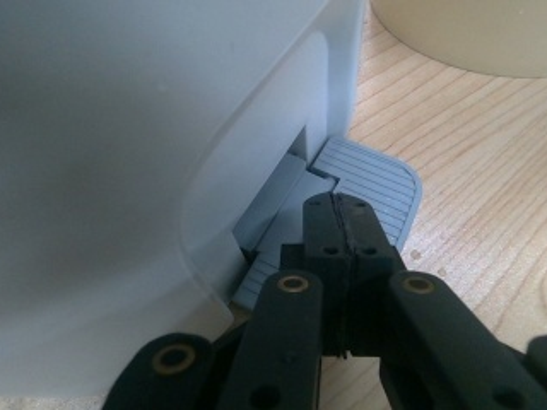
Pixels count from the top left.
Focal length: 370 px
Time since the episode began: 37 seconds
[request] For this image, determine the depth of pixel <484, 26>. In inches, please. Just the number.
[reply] 5.6
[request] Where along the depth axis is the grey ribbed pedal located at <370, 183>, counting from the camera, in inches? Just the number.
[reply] 5.2
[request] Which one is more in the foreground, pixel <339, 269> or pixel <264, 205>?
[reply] pixel <339, 269>
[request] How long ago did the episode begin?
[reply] 37 seconds ago
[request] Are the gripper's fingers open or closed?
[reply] Closed together
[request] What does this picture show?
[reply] A black robot gripper reaches toward a grey ribbed pedal at the base of a pale plastic container on a light wood-grain surface.
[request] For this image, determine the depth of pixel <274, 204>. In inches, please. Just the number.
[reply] 5.1
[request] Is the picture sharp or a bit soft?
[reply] A bit soft and grainy
